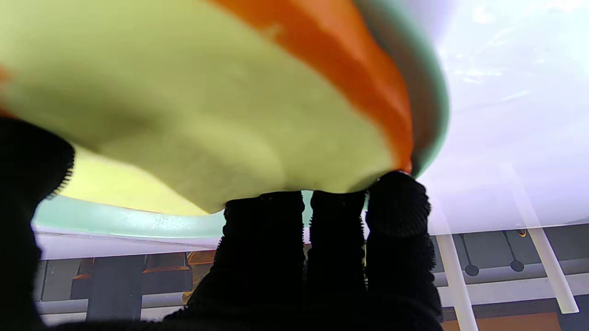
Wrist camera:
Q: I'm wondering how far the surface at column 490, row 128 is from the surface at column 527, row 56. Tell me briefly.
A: Best guess: 4.4 centimetres.
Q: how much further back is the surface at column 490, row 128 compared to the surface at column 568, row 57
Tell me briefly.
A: About 3.6 centimetres further away.
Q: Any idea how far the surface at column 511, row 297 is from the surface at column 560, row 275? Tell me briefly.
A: Roughly 7.6 centimetres in a straight line.
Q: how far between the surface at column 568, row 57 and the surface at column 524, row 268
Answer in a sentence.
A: It's about 40.5 centimetres.
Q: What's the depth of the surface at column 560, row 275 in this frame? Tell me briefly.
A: 33.8 centimetres or so.
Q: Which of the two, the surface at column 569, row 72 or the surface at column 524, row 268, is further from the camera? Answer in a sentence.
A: It's the surface at column 524, row 268.
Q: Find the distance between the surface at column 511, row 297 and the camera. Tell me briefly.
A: Maybe 33.8 centimetres.
